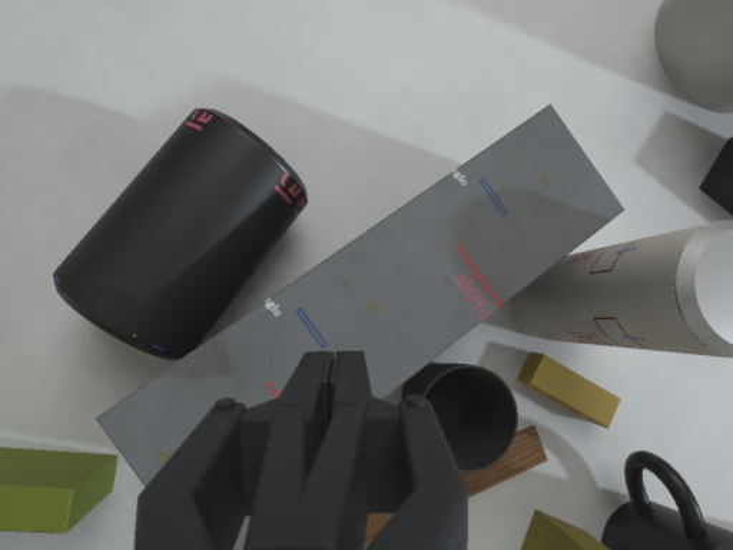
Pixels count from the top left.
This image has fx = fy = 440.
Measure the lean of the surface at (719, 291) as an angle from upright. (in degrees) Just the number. 90
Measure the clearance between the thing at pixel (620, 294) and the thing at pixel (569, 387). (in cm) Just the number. 1.0
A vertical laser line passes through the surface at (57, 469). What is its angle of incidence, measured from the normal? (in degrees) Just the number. 90
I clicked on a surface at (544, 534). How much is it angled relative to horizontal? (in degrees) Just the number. 90
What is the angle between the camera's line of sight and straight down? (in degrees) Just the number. 10
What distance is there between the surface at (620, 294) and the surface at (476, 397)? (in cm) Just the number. 10.8
